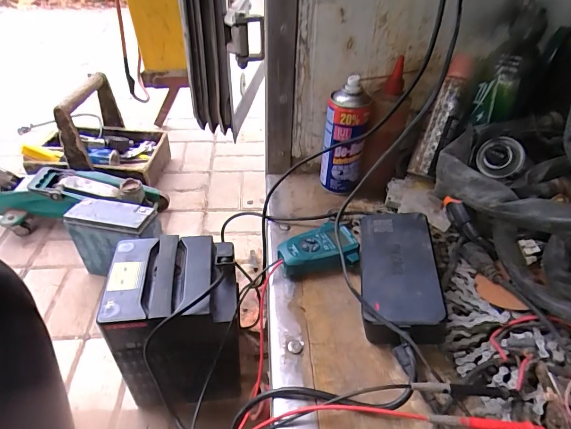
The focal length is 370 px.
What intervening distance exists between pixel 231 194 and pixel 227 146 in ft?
1.035

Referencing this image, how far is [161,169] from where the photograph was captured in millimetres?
1191

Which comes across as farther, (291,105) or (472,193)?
(291,105)

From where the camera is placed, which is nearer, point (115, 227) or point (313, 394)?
point (313, 394)

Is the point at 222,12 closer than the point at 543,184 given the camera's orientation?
No

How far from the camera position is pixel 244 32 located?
0.634 meters

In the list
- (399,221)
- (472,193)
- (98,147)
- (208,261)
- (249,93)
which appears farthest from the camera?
(98,147)

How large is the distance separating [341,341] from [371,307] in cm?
5.8

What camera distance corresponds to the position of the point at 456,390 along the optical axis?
345 millimetres

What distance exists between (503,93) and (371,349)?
406mm

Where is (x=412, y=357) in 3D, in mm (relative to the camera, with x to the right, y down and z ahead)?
(125, 141, 367)

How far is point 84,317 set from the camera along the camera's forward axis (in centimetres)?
79.9

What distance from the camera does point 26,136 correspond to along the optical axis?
142.3 centimetres

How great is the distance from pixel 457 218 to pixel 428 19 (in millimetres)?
280

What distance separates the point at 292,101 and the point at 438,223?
296 millimetres

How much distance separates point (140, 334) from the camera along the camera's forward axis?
502 millimetres

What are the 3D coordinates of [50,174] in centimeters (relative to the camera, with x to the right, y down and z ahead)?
(-61.0, -10.4, 96.6)

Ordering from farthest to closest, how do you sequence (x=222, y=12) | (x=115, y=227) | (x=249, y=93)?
1. (x=249, y=93)
2. (x=115, y=227)
3. (x=222, y=12)

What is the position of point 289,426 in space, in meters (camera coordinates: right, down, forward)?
(0.004, 0.201, 0.352)

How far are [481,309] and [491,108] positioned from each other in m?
0.294

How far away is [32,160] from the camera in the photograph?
1059 millimetres

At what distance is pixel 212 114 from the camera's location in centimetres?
80.7

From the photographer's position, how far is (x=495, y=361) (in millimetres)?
386
